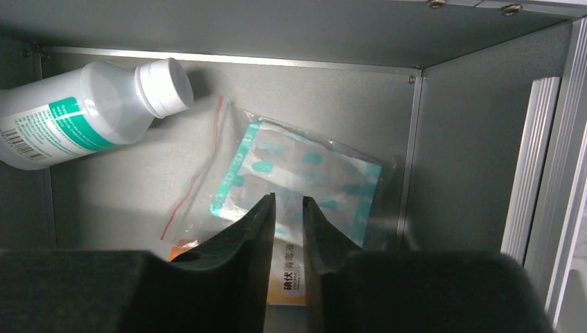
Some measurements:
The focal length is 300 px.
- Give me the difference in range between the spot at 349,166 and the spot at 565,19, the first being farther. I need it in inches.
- 4.1 inches
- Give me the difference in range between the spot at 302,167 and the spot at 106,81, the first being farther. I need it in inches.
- 1.6 inches
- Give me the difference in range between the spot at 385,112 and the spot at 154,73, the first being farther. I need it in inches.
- 1.6 inches
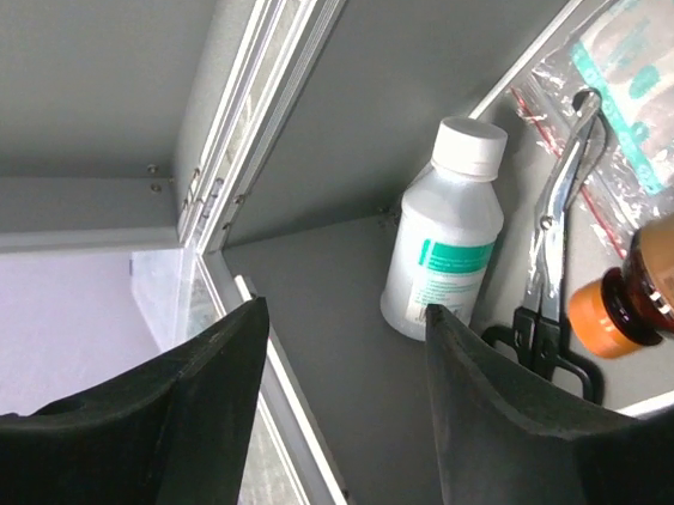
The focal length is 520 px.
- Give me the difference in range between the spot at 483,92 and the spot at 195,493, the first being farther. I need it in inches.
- 5.5 inches
